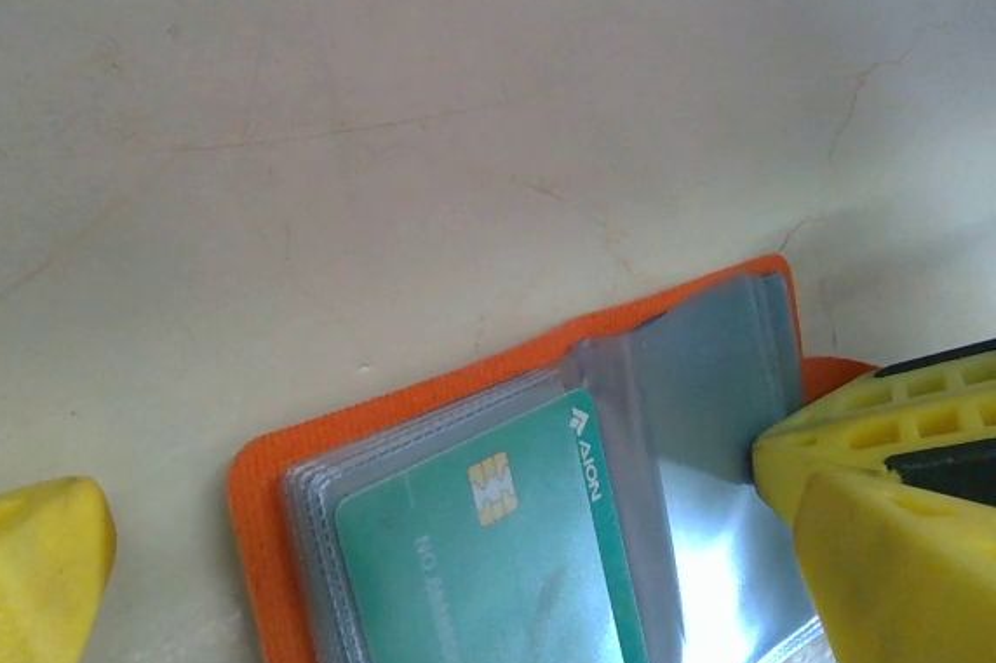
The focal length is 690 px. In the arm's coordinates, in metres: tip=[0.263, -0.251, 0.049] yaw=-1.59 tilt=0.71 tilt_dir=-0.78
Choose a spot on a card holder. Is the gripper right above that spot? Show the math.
Card holder: pixel (406, 423)
Spot straight below the gripper: (391, 478)
Gap right in the picture ≈ 0.008 m
Gap up in the picture ≈ 0.007 m
Picture right, in the arm's axes = (cos(yaw), sin(yaw)) = (cos(-1.59), sin(-1.59)) = (-0.019, -1.000)
Picture up, in the arm's axes = (-sin(yaw), cos(yaw)) = (1.000, -0.019)
Move = gap right · picture right + gap up · picture up = 0.008 · (-0.019, -1.000) + 0.007 · (1.000, -0.019) = (0.007, -0.008) m
Goal = tip + move = (0.263, -0.251) + (0.007, -0.008) = (0.270, -0.259) m
Distance to move = √(0.007² + (-0.008)²) = 0.011 m
Lined up (within 0.02 m)? 0.011 < 0.02, so yes
